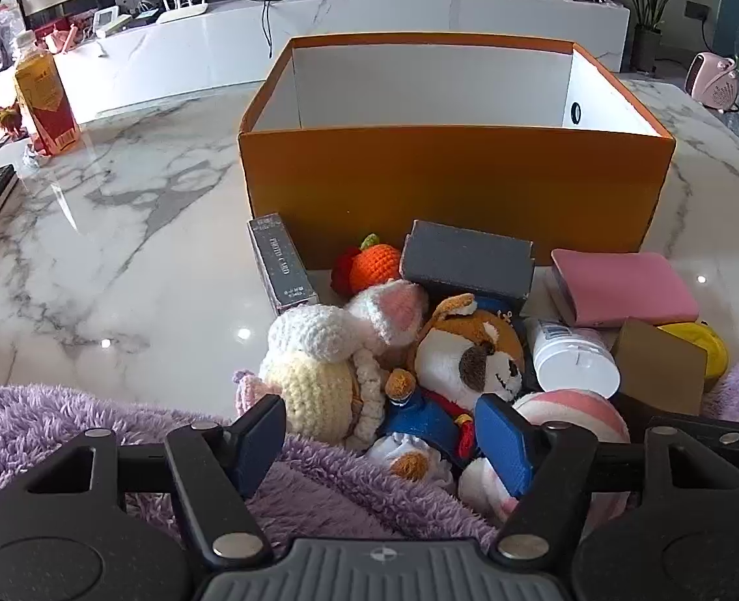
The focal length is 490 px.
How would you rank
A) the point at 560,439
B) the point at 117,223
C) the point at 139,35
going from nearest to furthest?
the point at 560,439 → the point at 117,223 → the point at 139,35

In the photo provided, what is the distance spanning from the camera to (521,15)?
5.243 feet

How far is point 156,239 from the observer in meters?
0.407

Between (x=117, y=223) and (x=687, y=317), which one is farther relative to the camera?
(x=117, y=223)

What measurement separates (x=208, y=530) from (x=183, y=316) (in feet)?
0.988

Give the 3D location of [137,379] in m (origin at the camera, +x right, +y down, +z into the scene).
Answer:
(-0.160, 0.054, 0.304)

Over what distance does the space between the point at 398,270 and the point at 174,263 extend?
198 millimetres

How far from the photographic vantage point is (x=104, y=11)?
158.4cm

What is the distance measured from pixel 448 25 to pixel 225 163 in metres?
1.519

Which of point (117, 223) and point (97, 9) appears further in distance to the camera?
point (97, 9)

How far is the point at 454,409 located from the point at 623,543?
0.180 m

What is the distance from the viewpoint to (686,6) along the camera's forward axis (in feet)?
5.648

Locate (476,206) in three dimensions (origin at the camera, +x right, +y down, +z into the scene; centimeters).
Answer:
(7.2, -6.3, 31.8)

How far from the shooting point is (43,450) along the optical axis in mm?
129

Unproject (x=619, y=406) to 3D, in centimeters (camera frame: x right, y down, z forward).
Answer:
(13.9, 6.0, 24.1)

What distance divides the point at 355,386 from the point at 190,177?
34.8 centimetres

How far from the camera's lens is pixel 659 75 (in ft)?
5.814

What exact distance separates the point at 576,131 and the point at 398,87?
228 millimetres

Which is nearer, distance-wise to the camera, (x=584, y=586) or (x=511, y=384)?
(x=584, y=586)

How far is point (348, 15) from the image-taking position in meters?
1.574

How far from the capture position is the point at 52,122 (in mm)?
526

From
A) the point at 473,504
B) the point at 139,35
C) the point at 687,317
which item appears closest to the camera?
the point at 473,504

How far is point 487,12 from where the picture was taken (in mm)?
1593
